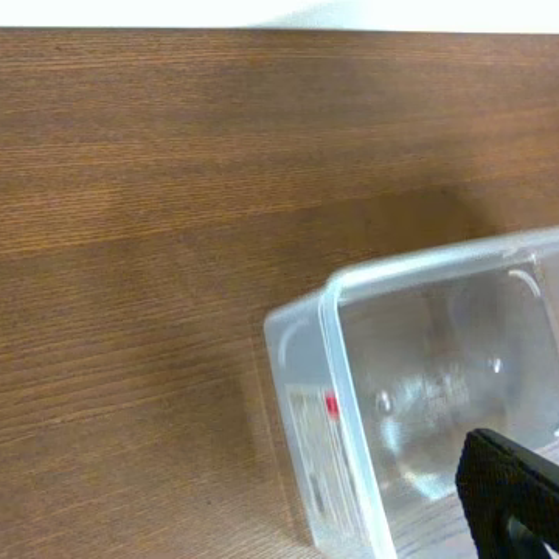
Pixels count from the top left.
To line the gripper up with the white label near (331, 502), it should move 0.067m to the right and 0.187m down.
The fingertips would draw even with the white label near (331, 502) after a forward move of 0.148m.
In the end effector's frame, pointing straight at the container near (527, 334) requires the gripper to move down.
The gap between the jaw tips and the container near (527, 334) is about 0.416m.
